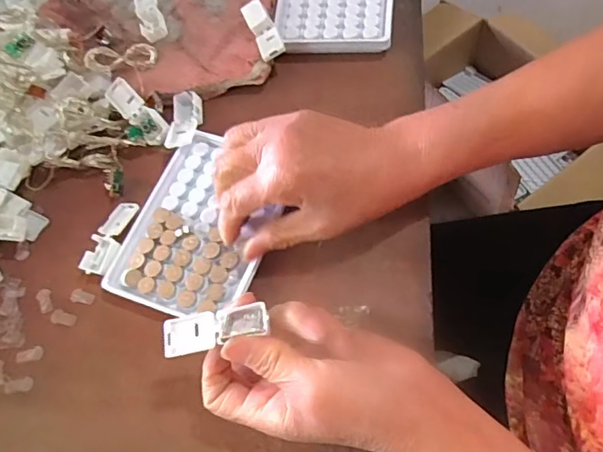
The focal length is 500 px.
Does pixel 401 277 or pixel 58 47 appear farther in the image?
pixel 58 47

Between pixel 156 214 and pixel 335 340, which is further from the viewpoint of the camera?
pixel 156 214

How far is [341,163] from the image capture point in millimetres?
289

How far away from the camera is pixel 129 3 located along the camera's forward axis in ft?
1.507

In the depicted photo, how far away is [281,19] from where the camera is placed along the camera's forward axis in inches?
16.53

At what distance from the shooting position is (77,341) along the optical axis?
355 millimetres

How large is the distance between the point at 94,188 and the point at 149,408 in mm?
173

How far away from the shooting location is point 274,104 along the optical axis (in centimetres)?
40.3

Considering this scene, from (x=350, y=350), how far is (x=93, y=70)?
30.6cm

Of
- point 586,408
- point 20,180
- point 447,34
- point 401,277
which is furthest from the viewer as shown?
point 447,34

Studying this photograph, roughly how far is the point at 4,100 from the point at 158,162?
0.116m

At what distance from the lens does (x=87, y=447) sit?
0.321 meters

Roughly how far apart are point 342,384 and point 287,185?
11.1cm

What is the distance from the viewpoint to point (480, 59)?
1.159 m

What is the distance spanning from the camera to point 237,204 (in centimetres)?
29.8

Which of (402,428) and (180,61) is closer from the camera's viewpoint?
(402,428)

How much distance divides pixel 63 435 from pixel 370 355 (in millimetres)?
199

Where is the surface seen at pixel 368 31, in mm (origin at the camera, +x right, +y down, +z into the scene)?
(56, -155, 393)

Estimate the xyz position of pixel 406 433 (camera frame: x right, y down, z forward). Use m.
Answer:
(0.053, 0.101, 0.239)

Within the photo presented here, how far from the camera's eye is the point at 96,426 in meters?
0.325

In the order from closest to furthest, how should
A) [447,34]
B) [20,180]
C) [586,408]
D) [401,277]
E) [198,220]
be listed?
1. [586,408]
2. [401,277]
3. [198,220]
4. [20,180]
5. [447,34]

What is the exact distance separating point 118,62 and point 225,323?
261 mm

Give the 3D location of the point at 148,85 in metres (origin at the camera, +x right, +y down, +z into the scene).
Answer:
(-0.116, -0.110, 0.411)
